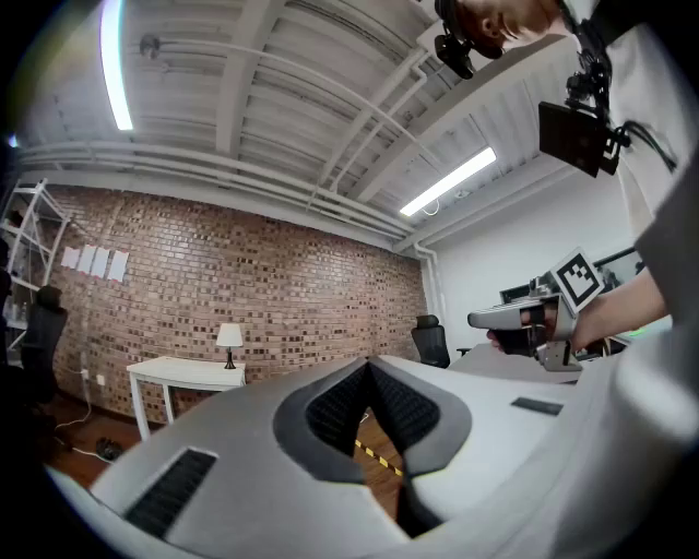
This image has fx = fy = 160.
Q1. What's the distance from my viewpoint to the point at (334, 259), in feet? Answer in JSON.
A1. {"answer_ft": 7}

Q2. What's the distance from my viewpoint to the point at (470, 261), in feet? Answer in JSON.
A2. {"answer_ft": 8}

Q3. What's the distance from my viewpoint to the point at (317, 146), in feet? Answer in JSON.
A3. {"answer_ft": 5}

Q4. What's the distance from my viewpoint to the point at (378, 144), in feet? Answer in JSON.
A4. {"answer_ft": 5}

Q5. What's the distance from my viewpoint to the point at (442, 287), in feet? Answer in JSON.
A5. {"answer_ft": 9}

Q6. What's the distance from my viewpoint to the point at (331, 146), in feet? Answer in JSON.
A6. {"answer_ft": 5}

Q7. What's the distance from my viewpoint to the point at (366, 329), in feet? Answer in JSON.
A7. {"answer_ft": 7}

